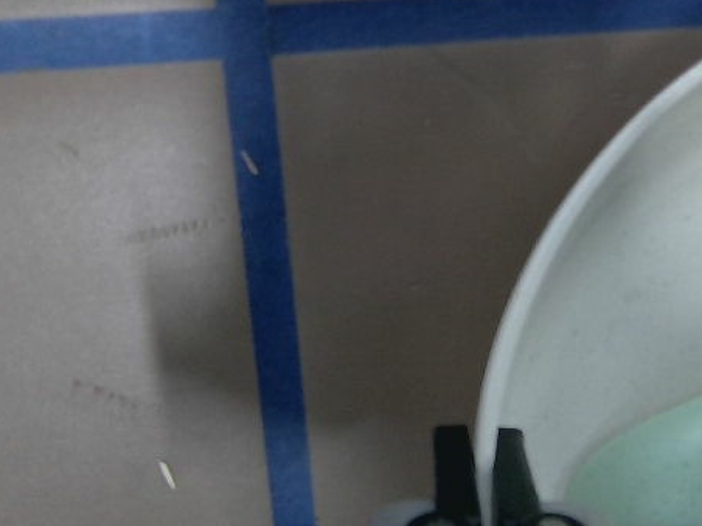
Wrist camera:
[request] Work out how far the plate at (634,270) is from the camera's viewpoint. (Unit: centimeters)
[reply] 17.4 cm.
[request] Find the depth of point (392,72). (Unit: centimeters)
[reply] 16.9 cm.
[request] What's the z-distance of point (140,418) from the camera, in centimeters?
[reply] 18.5 cm.
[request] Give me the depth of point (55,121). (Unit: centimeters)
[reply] 16.9 cm.
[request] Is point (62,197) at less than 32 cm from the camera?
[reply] Yes.
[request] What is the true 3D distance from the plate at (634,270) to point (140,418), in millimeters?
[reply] 128 mm.
